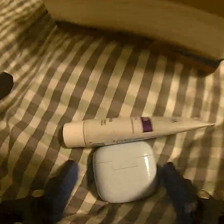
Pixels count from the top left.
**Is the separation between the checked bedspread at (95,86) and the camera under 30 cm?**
Yes.

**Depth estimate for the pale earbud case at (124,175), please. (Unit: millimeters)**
About 100 mm from the camera.

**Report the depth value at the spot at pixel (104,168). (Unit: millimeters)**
The spot at pixel (104,168) sits about 102 mm away.

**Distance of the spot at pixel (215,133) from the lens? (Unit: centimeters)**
11.3 cm.

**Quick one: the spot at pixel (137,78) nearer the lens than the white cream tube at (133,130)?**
No.

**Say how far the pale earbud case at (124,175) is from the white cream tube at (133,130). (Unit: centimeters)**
3.2 cm or so.

